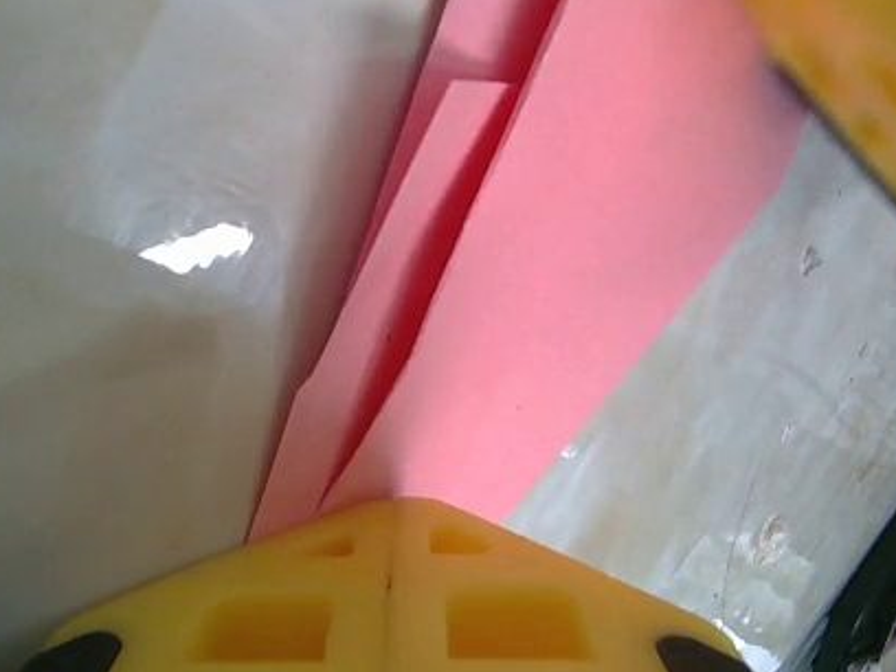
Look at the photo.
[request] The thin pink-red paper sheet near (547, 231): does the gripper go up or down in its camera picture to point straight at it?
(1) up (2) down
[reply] 1
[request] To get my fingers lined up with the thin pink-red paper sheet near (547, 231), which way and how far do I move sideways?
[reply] right 18 millimeters
